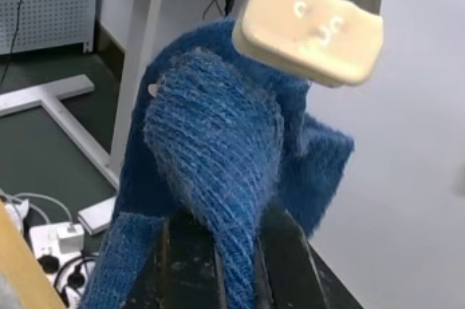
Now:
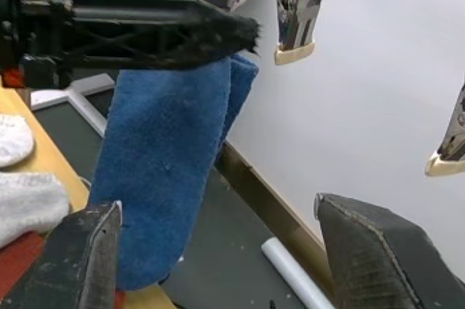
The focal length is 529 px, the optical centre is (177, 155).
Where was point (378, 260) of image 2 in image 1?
on the gripper
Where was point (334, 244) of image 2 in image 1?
on the gripper
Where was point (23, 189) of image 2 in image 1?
out of view
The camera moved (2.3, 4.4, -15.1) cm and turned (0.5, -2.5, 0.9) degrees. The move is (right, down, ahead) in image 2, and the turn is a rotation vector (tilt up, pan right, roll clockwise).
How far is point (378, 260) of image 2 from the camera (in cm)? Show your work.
In image 1: it moves with the camera, so can't triangulate
Estimated depth ≈ 7.7 cm
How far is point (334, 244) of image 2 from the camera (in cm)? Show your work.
In image 1: it moves with the camera, so can't triangulate
Estimated depth ≈ 9.7 cm
